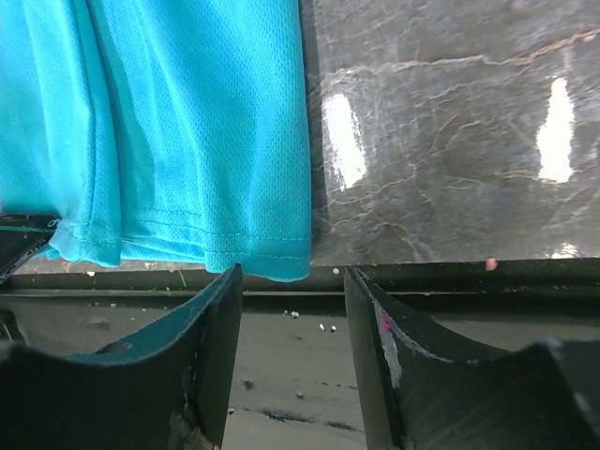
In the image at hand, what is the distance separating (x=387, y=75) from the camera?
124 millimetres

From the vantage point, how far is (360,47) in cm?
12.5

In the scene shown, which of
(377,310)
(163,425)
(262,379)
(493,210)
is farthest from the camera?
(262,379)

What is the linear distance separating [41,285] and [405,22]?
29.6 cm

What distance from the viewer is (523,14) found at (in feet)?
0.342

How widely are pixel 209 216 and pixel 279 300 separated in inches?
2.19

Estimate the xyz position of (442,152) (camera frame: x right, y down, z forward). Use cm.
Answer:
(4.9, -2.5, 12.5)

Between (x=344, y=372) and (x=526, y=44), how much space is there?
14.5 centimetres

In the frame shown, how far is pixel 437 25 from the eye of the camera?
114 mm

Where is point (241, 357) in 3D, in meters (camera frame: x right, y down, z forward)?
(-0.031, 0.071, 0.197)

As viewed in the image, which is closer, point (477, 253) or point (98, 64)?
point (477, 253)

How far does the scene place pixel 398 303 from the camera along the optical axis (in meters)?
0.105

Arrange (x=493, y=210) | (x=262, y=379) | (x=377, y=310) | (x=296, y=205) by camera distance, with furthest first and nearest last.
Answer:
(x=262, y=379) > (x=296, y=205) > (x=493, y=210) > (x=377, y=310)

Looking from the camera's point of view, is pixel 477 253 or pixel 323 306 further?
pixel 323 306

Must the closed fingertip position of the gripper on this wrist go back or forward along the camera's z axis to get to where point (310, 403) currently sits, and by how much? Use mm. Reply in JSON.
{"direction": "forward", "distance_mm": 36}

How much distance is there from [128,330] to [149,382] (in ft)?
0.670

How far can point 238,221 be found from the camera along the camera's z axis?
0.501 ft

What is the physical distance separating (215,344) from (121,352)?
33 mm

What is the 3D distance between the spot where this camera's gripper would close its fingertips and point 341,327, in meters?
0.036

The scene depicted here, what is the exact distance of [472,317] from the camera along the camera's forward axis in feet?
0.450

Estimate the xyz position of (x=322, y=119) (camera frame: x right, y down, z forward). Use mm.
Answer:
(9, -40, 139)

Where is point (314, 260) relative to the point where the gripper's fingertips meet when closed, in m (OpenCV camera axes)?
(0.009, -0.006, 0.011)

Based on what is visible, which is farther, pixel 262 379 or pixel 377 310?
pixel 262 379

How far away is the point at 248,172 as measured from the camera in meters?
0.149

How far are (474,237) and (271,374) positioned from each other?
0.123 metres

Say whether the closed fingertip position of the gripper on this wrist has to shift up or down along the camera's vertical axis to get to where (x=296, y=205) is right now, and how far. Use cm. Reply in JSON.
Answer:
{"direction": "up", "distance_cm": 2.9}

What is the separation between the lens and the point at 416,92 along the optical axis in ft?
0.401
